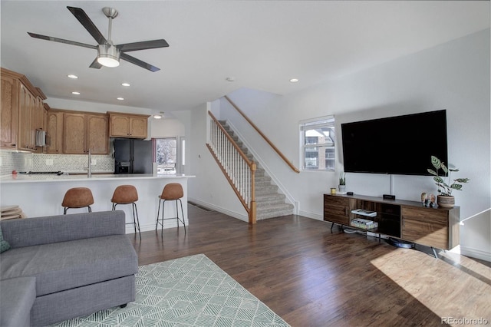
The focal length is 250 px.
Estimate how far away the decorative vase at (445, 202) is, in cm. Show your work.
Endpoints: (437, 201), (454, 201)
Real size ≈ 21.9 cm
Apparent size = 454 - 437 = 17 px
Depth = focal length × real size / apparent size = 250 × 21.9 / 17 = 322.1 cm
